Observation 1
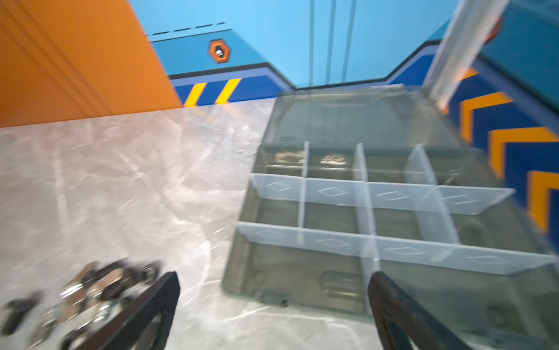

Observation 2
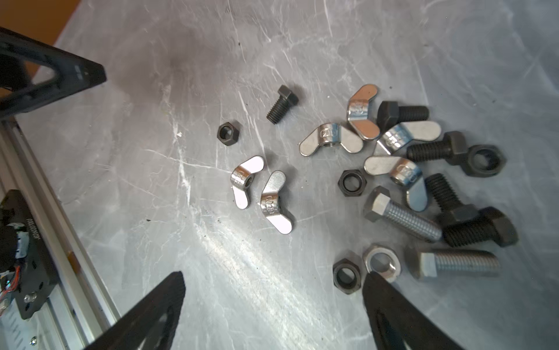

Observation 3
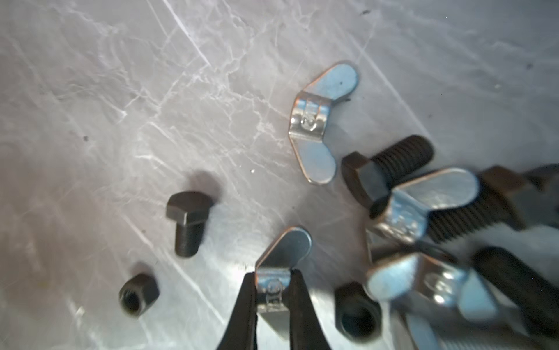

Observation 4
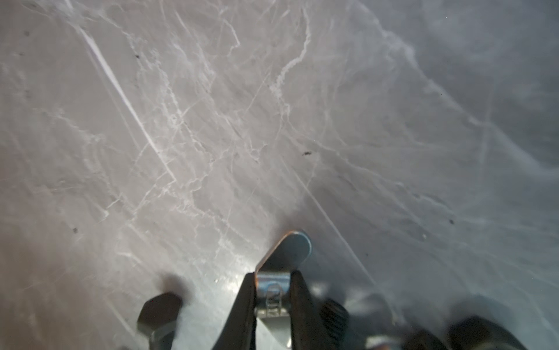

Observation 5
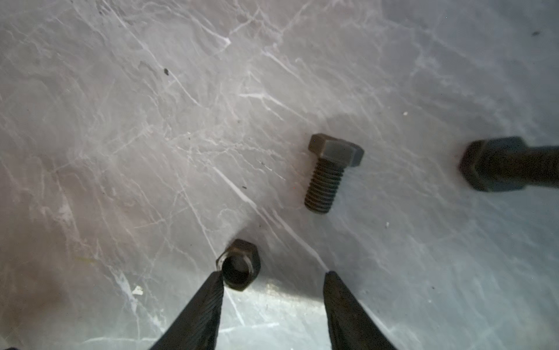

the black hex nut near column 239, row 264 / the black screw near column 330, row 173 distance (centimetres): 6.7
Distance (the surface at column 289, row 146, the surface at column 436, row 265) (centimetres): 9.1
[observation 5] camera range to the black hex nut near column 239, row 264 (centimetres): 10.7
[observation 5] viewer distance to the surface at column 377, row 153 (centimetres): 9.8
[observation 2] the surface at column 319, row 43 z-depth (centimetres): 20.9
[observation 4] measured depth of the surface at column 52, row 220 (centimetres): 16.8
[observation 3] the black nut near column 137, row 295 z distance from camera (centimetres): 12.5
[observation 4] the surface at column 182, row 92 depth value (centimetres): 12.2
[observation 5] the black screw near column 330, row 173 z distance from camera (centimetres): 8.8
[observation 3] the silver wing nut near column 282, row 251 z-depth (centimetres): 8.6
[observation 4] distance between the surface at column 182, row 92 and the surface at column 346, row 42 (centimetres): 9.7
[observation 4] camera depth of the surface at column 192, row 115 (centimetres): 12.1
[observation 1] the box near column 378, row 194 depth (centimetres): 24.4
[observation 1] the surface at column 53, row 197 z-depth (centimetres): 36.9
